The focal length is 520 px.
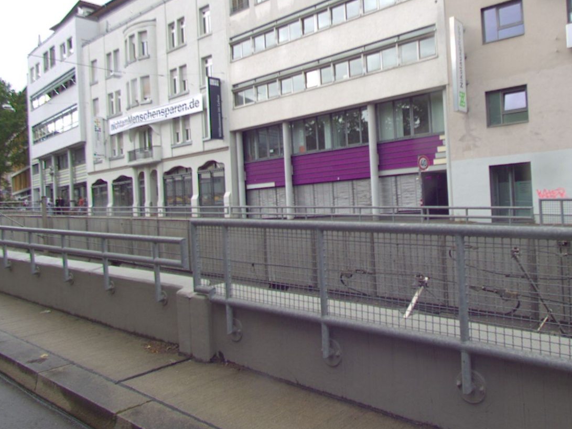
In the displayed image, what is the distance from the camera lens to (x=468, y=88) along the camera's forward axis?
22.9 meters

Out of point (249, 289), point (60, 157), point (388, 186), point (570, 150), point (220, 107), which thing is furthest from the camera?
point (60, 157)

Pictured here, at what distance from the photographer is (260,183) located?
34.1 meters

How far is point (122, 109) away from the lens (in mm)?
44409

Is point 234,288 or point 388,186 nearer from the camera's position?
point 234,288

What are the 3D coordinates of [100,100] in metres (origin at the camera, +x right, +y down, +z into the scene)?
(-16.15, -9.70, 46.99)

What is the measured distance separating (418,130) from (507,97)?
8.71 metres

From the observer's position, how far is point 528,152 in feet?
69.8

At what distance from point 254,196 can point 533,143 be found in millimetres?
18595

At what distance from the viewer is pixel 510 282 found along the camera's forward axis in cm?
1051

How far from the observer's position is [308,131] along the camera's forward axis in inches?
1394

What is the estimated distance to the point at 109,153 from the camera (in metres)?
46.4

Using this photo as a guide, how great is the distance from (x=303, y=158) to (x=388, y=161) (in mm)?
6158

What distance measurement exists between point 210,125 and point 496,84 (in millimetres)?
18885

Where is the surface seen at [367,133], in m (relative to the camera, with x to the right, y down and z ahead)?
(5.14, -4.94, 32.41)

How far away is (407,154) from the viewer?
26.2m

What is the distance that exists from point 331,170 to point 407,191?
16.8ft

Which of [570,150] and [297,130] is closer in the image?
[570,150]

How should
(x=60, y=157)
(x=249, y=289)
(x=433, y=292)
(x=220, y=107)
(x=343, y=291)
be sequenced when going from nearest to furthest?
1. (x=433, y=292)
2. (x=343, y=291)
3. (x=249, y=289)
4. (x=220, y=107)
5. (x=60, y=157)

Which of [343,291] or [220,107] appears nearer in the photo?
[343,291]

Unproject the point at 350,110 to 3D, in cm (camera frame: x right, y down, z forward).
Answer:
(360, -560, 2870)

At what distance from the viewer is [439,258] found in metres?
11.7

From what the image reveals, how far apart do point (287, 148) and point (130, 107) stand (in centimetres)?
1690
